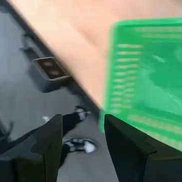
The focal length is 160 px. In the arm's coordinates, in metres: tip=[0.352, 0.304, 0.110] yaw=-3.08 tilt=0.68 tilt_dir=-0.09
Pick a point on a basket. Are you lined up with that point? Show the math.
Basket: pixel (167, 80)
Where the gripper would land if lowered straight down: (138, 88)
Error right in the image: about 0.029 m
Error up in the image: about 0.011 m
Image right, in the arm's axes = (cos(yaw), sin(yaw)) = (cos(-3.08), sin(-3.08)) = (-0.998, -0.062)
Image up, in the arm's axes = (-sin(yaw), cos(yaw)) = (0.062, -0.998)
Move = error right * image right + error up * image up = 0.029 * (-0.998, -0.062) + 0.011 * (0.062, -0.998) = (-0.028, -0.013) m
Target = tip + move = (0.352, 0.304) + (-0.028, -0.013) = (0.324, 0.291) m
Length of the move = sqrt((-0.028)^2 + (-0.013)^2) = 0.031 m
Lined up (within 0.02 m)? 0.031 >= 0.02, so no
